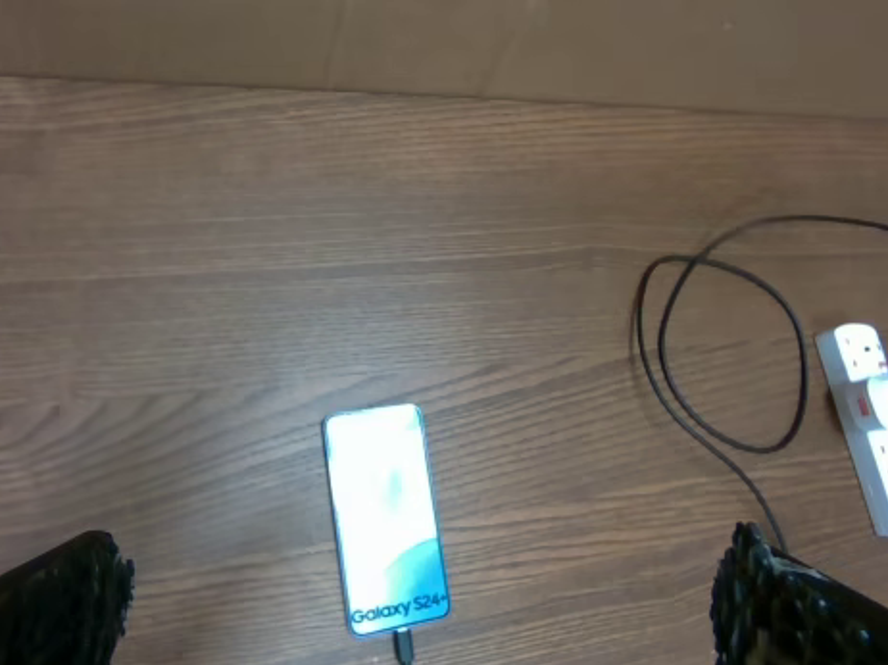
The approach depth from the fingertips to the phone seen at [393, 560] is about 27 cm.
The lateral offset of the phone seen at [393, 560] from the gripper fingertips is 3 cm to the left.
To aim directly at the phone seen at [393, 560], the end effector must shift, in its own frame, down.
